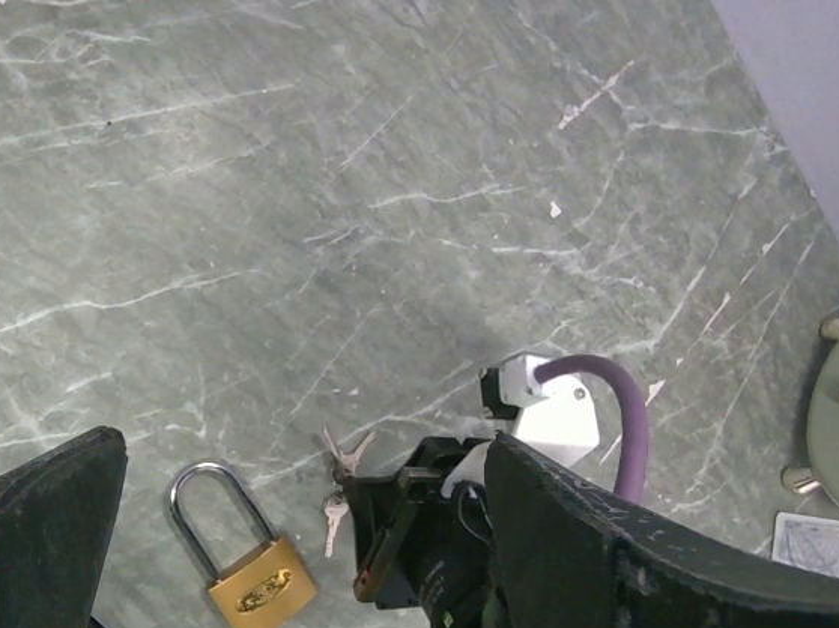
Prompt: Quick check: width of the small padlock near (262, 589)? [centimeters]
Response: Around 4.8 cm, I'd say.

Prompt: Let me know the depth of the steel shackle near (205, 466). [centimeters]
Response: It's roughly 39.6 cm from the lens.

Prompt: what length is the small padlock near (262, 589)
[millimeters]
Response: I make the small padlock near (262, 589) about 112 mm.

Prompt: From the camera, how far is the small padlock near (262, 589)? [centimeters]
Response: I'd say 39.9 cm.

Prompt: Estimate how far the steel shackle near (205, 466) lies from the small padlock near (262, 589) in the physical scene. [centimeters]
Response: Around 8.4 cm.

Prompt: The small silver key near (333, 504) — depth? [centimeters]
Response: 43.4 cm, roughly.

